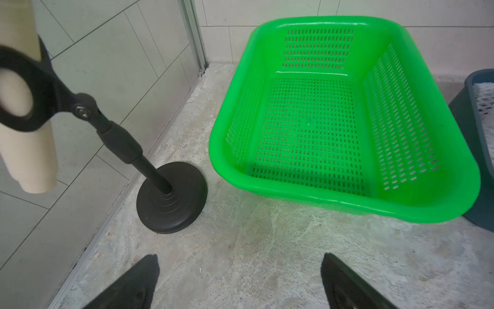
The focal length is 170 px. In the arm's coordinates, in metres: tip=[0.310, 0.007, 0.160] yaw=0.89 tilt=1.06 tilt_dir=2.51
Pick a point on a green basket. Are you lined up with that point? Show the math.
Green basket: at (347, 204)
Spot straight below the gripper: (252, 273)
Offset right in the picture ~ 0.091 m
Offset up in the picture ~ 0.044 m
Picture right, in the arm's axes = (cos(yaw), sin(yaw)) = (cos(0.89), sin(0.89)) = (0.629, 0.777)
Picture up, in the arm's axes = (-sin(yaw), cos(yaw)) = (-0.777, 0.629)
Move = offset right * picture right + offset up * picture up = 0.091 * (0.629, 0.777) + 0.044 * (-0.777, 0.629) = (0.023, 0.098) m
Target = tip + move = (0.310, 0.007) + (0.023, 0.098) = (0.333, 0.105) m
Length of the move = sqrt(0.023**2 + 0.098**2) = 0.101 m
Lined up (within 0.02 m)? 0.101 >= 0.02, so no
